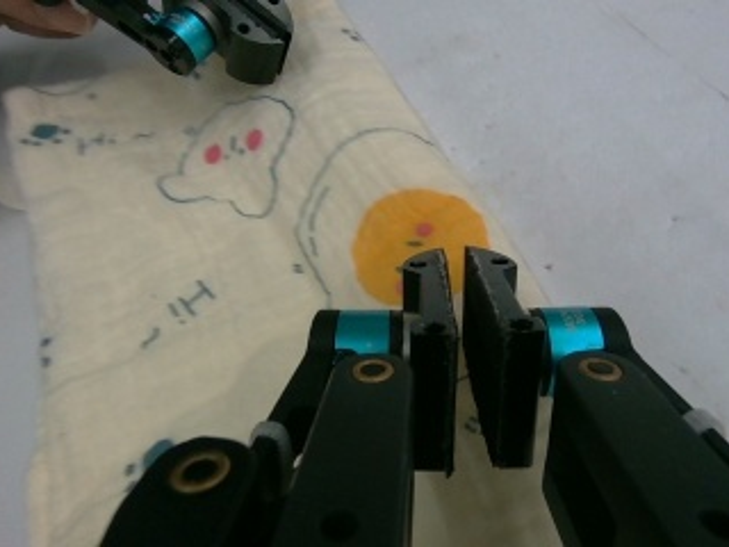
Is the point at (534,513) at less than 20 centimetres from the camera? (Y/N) Y
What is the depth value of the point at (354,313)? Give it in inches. 3.4 inches
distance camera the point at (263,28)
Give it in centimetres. 17.6 centimetres
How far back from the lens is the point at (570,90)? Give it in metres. 0.163 metres
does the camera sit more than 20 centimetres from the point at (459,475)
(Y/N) N
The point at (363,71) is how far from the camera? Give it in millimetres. 190 millimetres
